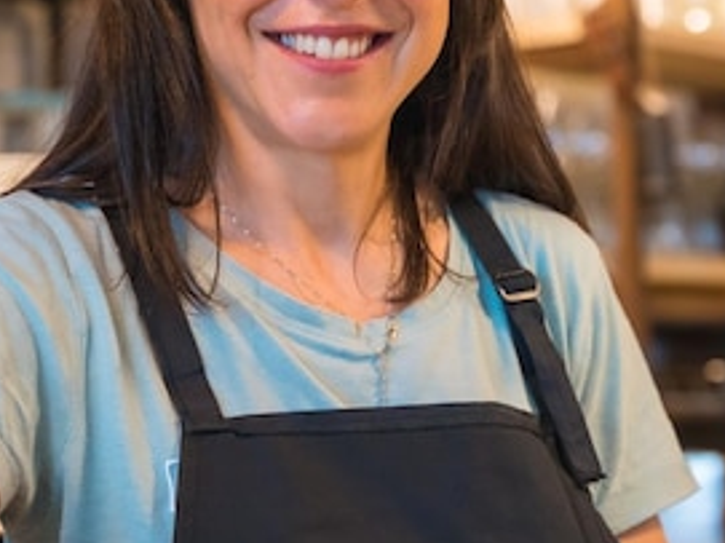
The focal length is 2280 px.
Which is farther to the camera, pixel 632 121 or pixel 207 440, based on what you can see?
pixel 632 121

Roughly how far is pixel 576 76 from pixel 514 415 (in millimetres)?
3158

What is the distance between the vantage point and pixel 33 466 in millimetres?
1638

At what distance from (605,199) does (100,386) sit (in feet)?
10.3

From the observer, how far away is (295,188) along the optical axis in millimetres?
1837

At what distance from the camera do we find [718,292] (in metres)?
5.05

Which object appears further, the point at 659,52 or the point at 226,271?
the point at 659,52

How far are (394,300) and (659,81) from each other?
3557 millimetres

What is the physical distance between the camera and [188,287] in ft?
5.72

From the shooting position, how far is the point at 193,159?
1834 mm

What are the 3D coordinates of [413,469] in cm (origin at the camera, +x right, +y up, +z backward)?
(4, -15, -169)

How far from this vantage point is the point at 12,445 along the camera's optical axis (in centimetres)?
159

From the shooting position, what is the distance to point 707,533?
187 inches

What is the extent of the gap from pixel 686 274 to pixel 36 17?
4.80 ft

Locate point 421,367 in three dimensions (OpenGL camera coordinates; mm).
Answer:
(46, -75, -1786)

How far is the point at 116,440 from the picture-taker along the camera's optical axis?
1.66 m

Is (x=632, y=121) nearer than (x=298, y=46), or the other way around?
(x=298, y=46)

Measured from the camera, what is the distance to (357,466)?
167 centimetres

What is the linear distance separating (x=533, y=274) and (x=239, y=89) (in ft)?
0.96

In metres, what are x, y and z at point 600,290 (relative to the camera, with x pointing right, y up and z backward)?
(0.20, -0.02, -1.93)

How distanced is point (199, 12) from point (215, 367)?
294mm
